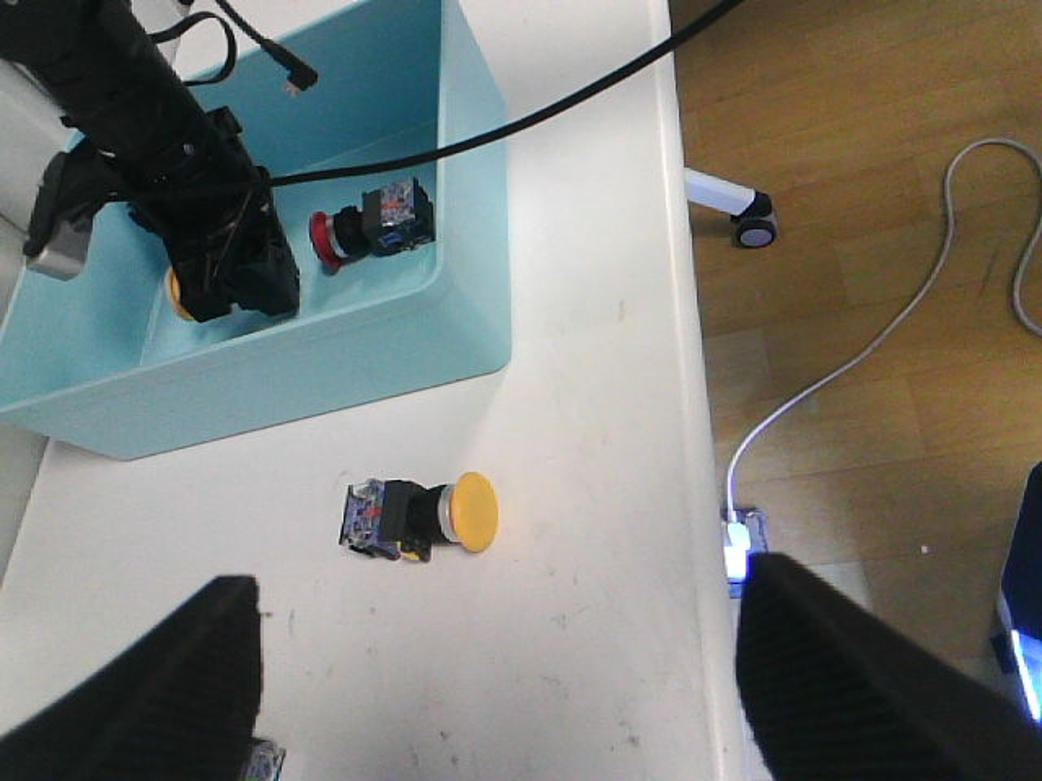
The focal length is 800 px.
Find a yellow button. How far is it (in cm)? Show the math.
Pixel: (472, 503)
Edges: (473, 472), (473, 550)
Size in the image = 550 − 472 = 78 px
Actual size ≈ 3.8 cm
Distance = focal length × actual size ÷ size in the image = 800 × 3.8 ÷ 78 = 39.0 cm
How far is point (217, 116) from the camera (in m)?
0.473
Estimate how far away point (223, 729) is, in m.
0.089
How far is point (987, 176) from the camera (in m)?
1.260
